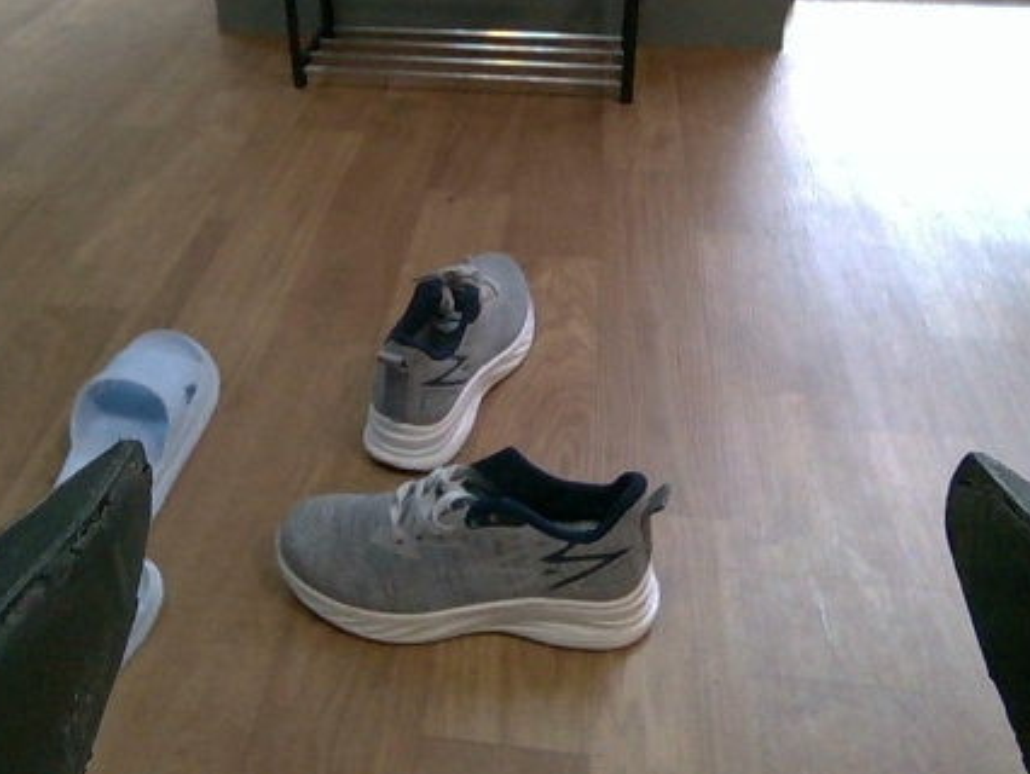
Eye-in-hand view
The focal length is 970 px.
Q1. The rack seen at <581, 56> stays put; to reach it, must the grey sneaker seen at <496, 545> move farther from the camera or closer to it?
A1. Farther

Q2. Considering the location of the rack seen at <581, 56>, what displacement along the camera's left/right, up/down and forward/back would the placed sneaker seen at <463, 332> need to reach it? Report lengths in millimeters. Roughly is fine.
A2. 181 mm right, 384 mm up, 734 mm forward

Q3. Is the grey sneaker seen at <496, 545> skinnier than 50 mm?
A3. No

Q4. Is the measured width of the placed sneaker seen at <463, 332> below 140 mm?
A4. Yes

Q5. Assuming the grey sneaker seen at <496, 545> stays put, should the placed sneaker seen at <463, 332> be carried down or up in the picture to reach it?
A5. Down

